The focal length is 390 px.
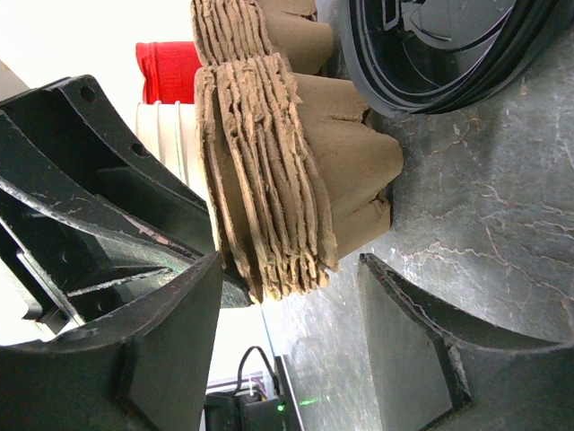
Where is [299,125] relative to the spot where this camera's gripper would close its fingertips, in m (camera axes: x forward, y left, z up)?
(0.000, -0.004, 0.052)

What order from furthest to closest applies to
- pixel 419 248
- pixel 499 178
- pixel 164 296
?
pixel 419 248
pixel 499 178
pixel 164 296

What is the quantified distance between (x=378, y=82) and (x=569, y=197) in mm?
73

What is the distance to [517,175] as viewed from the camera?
115mm

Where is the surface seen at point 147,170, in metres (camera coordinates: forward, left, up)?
(0.180, 0.064, 0.021)

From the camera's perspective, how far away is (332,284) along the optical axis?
31.5 centimetres

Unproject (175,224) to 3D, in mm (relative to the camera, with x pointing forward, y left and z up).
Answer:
(176, 50, -4)

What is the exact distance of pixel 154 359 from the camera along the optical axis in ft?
0.25

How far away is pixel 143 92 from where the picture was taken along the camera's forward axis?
0.42 metres

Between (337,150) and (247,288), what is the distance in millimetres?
69

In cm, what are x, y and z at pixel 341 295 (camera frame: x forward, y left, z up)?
(29.7, -4.2, -6.2)

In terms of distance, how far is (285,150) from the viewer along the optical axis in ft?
0.48

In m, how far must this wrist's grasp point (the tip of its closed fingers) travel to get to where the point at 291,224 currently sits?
0.01

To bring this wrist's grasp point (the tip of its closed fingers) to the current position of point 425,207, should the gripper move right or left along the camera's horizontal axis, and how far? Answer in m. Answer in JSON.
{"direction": "right", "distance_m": 0.059}

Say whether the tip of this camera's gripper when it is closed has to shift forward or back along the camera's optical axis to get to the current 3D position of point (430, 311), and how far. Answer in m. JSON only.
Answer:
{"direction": "back", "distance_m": 0.062}

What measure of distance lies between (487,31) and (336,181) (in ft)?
0.26

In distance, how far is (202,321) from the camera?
115 millimetres

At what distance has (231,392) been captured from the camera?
58.1cm

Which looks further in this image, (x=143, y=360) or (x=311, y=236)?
(x=311, y=236)

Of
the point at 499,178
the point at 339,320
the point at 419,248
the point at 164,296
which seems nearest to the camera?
the point at 164,296

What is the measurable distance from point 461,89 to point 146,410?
10.1 cm

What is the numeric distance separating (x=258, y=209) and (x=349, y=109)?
0.07m

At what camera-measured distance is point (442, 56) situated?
0.12 metres

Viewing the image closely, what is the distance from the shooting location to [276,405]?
0.57 m

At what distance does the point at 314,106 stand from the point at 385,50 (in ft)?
0.13

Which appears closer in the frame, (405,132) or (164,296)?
(164,296)

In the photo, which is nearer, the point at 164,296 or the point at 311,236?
the point at 164,296
